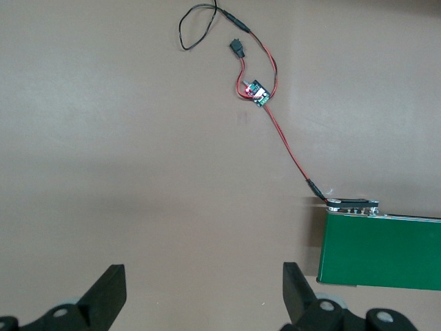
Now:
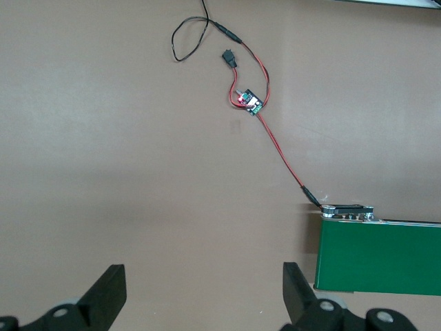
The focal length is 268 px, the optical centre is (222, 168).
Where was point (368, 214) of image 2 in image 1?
[373, 209]
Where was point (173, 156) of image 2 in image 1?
[178, 147]
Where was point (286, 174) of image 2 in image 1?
[291, 166]
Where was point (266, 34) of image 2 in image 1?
[275, 24]
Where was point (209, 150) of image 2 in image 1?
[214, 141]
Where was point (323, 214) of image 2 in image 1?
[328, 207]
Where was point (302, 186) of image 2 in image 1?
[307, 179]
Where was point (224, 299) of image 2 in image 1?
[226, 290]
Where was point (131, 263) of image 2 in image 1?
[133, 254]
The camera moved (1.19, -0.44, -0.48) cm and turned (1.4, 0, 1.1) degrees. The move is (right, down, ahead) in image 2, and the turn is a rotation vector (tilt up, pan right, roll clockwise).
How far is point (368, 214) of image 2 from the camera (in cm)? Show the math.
In image 1: (373, 209)
Lens distortion: small
Without the rotation = (373, 209) rotated by (-1.4, 0, -1.1) degrees = (374, 213)
Parallax in x = 374 - 368 = 6 px, too small to triangulate
Estimated depth ≈ 57.3 cm
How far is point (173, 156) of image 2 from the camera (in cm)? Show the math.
In image 1: (178, 147)
Lens distortion: small
Without the rotation = (178, 147) rotated by (-1.4, 0, -1.1) degrees = (178, 154)
Parallax in x = 178 - 173 = 5 px, too small to triangulate
Estimated depth ≈ 59.0 cm
